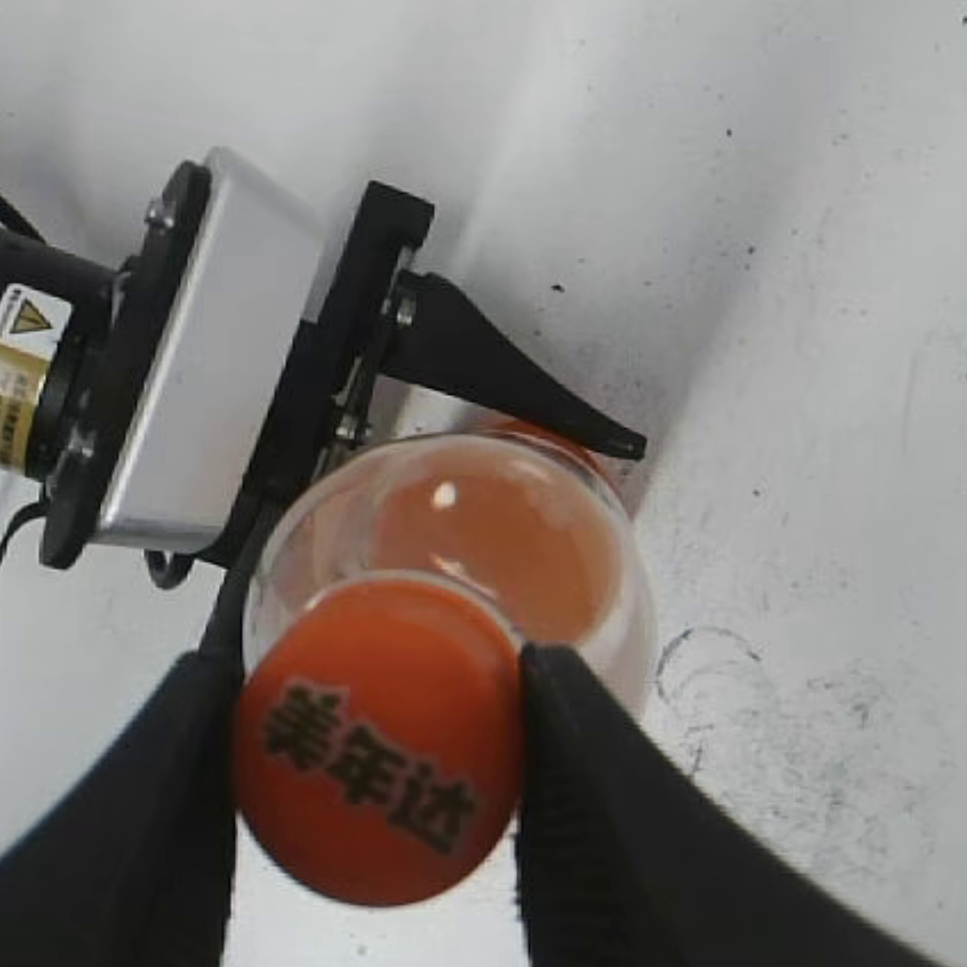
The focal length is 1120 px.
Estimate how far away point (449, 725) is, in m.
0.108
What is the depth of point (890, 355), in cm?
31.5
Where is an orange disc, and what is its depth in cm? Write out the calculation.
Pixel: (378, 732)
Edges: (378, 579), (378, 904)
Size in pixels = 904 - 579 = 325 px
True size ~ 3.2 cm
Depth = focal length * true size / size in pixels = 1120 * 3.2 / 325 = 11.0 cm
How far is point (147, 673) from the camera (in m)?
0.366
